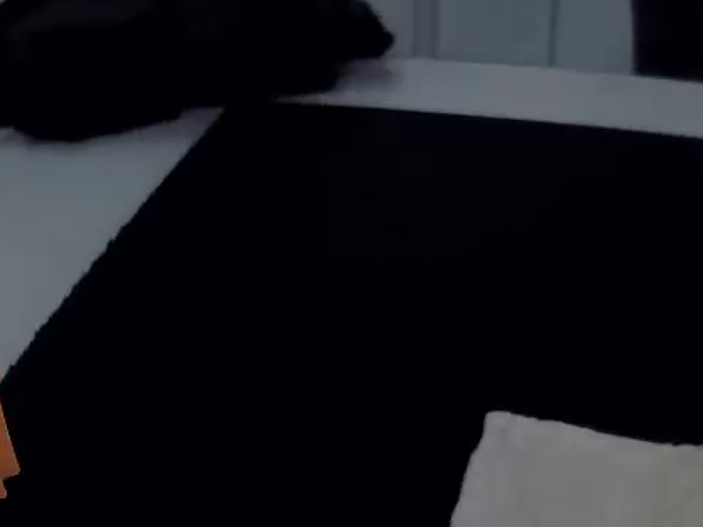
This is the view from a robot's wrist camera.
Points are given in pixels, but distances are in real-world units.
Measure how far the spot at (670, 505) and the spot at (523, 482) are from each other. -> 7.0 cm
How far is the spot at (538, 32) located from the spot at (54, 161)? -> 288.8 cm
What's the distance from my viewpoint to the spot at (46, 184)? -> 73.9 cm
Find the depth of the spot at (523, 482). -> 41.1 cm
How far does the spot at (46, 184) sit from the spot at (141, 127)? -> 15.3 cm
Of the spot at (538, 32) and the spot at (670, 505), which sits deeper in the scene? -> the spot at (538, 32)
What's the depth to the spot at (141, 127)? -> 86.7 cm
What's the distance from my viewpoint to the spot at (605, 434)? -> 44.1 cm
